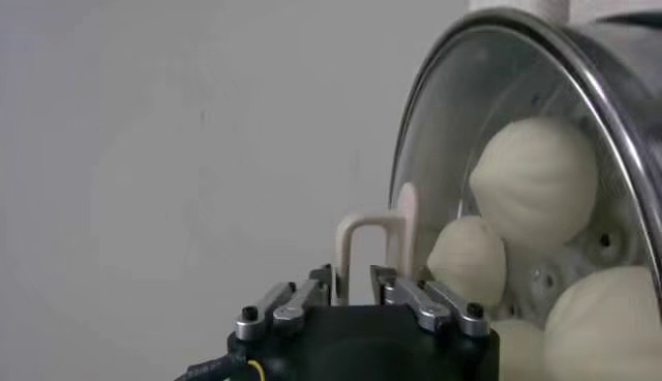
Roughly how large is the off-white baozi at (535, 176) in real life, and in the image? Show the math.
Physical size ≈ 7.2 cm
Opposite edges: (514, 242), (555, 120)
Size in pixels = sqrt((555 - 514)^2 + (242 - 120)^2) = 129 px
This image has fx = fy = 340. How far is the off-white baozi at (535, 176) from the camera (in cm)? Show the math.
Depth = focal length * physical size / size in pixels = 340 * 7.2 / 129 = 19.0 cm
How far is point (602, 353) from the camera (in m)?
0.122
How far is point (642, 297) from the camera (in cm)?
12.3
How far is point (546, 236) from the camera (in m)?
0.189
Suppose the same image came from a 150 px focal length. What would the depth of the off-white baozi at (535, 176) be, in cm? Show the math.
Depth = focal length * physical size / size in pixels = 150 * 7.2 / 129 = 8.4 cm
